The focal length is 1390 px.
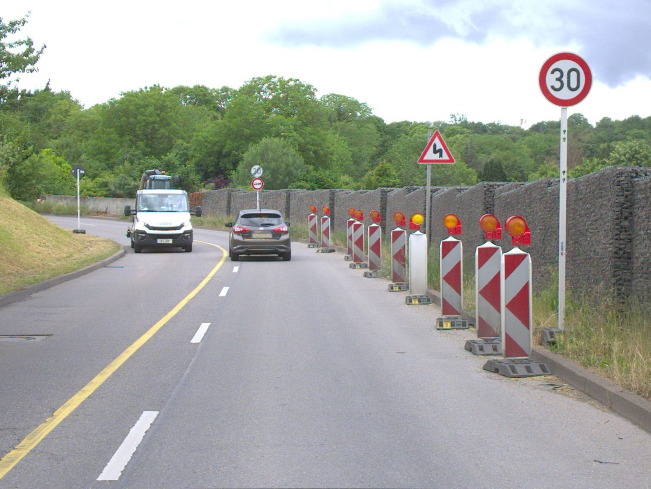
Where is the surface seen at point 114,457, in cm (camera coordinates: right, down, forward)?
(-137, 137, 904)

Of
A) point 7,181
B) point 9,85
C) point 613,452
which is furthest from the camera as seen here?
point 7,181

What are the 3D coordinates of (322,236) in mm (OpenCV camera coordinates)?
(-106, -302, 50823)

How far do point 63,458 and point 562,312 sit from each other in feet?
28.1

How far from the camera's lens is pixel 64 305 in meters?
24.2

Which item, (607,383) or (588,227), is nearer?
(607,383)

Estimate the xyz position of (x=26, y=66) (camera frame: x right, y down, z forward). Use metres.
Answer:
(-5.71, -3.37, 26.51)

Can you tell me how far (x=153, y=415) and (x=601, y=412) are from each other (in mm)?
3614

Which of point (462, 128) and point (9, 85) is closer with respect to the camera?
point (9, 85)

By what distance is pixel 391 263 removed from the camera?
32436 mm

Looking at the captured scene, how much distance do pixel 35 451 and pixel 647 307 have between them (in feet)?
20.1

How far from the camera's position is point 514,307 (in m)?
15.7

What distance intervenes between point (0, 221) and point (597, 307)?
2722 centimetres

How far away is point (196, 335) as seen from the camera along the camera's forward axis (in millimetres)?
18366

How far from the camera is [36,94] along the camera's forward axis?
88.1 feet

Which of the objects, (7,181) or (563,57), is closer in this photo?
(563,57)

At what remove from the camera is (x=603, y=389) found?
1192cm

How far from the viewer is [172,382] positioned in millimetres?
13282

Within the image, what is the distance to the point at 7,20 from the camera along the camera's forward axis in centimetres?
2719

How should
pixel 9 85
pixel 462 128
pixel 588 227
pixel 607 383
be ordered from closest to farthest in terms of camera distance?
pixel 607 383 < pixel 588 227 < pixel 9 85 < pixel 462 128

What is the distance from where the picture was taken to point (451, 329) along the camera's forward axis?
18.8m

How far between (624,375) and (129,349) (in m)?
6.55

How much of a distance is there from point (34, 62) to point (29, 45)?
10.3ft
